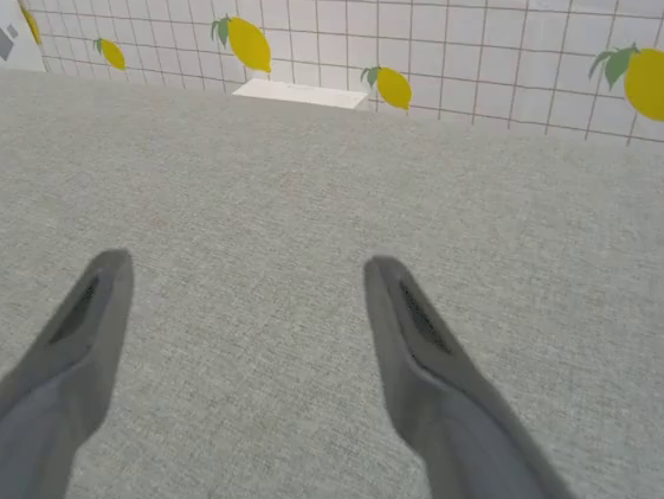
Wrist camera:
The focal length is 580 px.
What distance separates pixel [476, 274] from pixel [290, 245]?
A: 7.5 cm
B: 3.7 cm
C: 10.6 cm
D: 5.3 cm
A
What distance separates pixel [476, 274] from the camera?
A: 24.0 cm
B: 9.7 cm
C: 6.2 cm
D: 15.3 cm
A
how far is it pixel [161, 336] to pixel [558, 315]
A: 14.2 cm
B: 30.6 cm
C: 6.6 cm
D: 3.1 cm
A
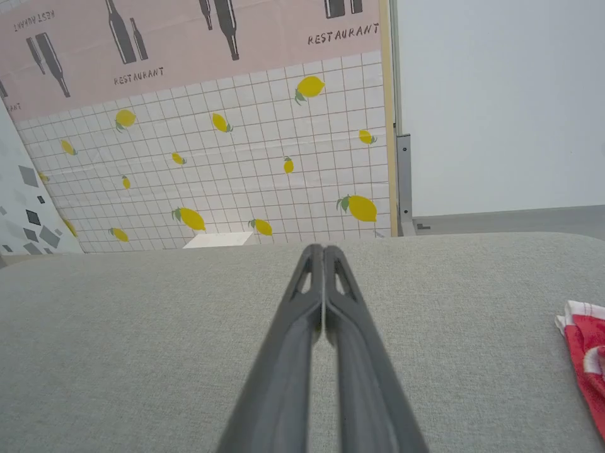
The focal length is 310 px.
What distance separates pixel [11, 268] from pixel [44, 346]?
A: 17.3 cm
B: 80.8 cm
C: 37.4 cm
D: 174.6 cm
C
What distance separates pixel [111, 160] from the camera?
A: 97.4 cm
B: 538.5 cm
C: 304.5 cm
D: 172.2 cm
A
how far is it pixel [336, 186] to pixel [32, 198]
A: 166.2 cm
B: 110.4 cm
B
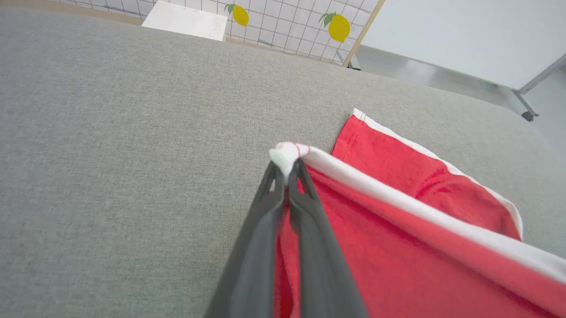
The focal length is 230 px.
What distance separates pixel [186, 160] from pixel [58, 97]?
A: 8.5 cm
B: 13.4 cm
B
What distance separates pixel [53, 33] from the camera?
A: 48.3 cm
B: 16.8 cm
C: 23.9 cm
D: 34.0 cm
C
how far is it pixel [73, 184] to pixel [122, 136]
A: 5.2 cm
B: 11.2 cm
A
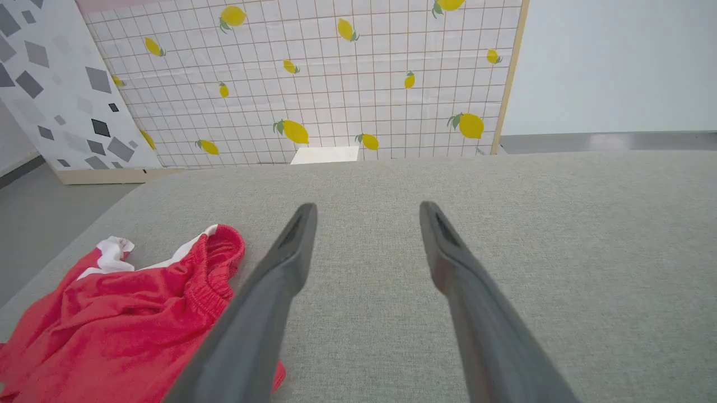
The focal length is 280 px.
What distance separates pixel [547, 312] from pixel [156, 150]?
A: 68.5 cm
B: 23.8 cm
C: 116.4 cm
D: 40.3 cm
C
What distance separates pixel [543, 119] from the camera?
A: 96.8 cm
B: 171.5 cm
A
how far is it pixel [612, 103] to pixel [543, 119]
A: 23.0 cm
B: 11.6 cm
A
